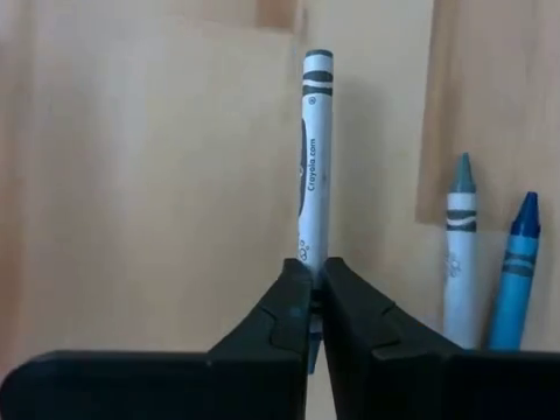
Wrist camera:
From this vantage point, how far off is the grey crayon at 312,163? Roughly 9.9 cm.
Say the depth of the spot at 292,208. Roughly 11.7 cm.
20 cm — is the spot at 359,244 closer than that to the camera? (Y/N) Y.
